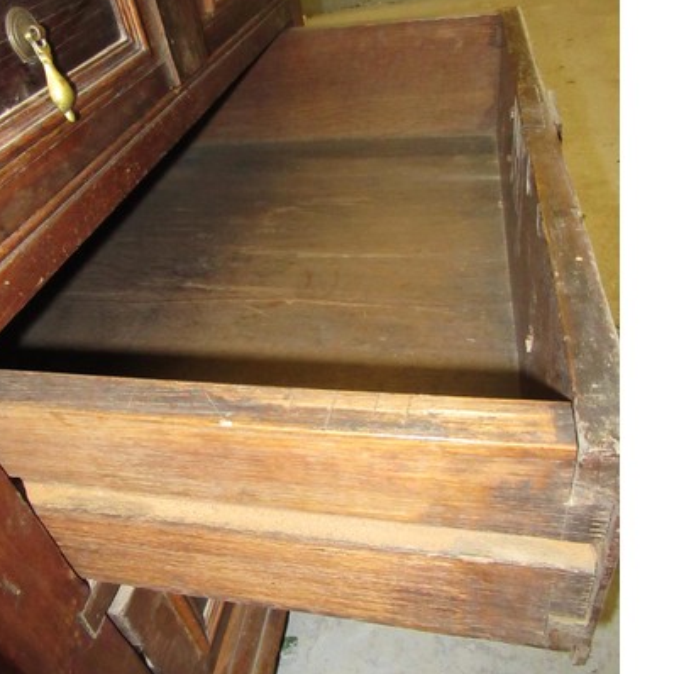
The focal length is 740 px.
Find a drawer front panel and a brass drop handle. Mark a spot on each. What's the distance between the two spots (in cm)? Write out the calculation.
Drawer front panel: pixel (58, 12), depth ≈ 53.6 cm
Brass drop handle: pixel (41, 51), depth ≈ 49.9 cm
Offset in the image plane ≈ 4.0 cm
Depth offset = 53.6 - 49.9 = 3.7 cm
Total distance = sqrt(offset in the image plane^2 + depth offset^2) = sqrt(4.0^2 + 3.7^2) = 5.4 cm
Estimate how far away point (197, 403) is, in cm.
41.6
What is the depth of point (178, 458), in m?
0.441
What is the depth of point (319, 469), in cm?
41.7
